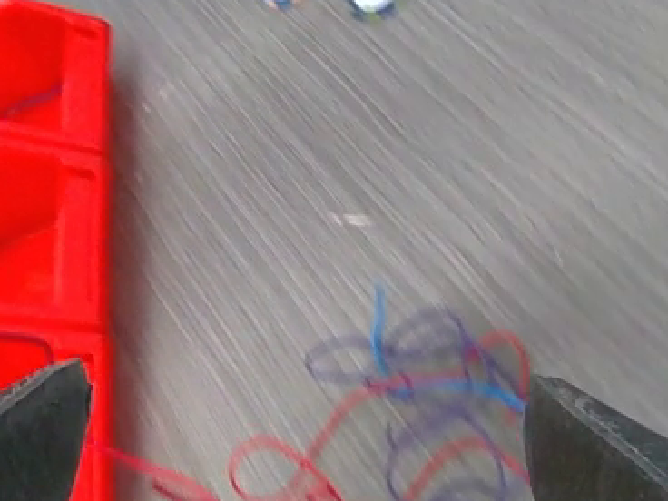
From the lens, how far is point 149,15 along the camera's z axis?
0.581 m

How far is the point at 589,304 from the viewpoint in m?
0.353

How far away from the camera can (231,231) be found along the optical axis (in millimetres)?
456

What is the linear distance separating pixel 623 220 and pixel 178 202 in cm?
25.8

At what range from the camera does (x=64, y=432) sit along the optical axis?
0.137 metres

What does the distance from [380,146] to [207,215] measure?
0.111 meters

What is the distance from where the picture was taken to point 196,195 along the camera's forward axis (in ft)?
1.578

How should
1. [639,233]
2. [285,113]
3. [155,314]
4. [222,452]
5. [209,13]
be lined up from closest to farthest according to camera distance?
[639,233] < [222,452] < [155,314] < [285,113] < [209,13]

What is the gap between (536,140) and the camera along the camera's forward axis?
1.321 feet

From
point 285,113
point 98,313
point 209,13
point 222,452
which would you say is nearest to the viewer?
point 222,452

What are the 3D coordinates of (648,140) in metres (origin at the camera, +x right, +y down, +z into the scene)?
(0.149, -0.052, 0.378)

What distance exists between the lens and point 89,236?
450 millimetres

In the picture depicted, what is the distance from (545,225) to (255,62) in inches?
9.04

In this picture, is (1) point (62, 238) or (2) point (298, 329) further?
(1) point (62, 238)

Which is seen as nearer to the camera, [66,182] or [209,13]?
[66,182]

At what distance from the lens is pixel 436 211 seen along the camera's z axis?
0.407 metres

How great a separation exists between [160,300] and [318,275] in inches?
3.97

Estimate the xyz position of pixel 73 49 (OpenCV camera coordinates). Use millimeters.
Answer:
(-173, -132, 523)

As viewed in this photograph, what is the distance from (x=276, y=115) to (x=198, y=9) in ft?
0.429

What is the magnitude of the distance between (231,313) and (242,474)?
9.1cm

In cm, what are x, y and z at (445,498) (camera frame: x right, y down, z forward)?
(4.8, 10.8, 33.8)

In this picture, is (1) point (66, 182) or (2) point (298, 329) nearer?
(2) point (298, 329)

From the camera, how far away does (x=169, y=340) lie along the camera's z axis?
438 mm
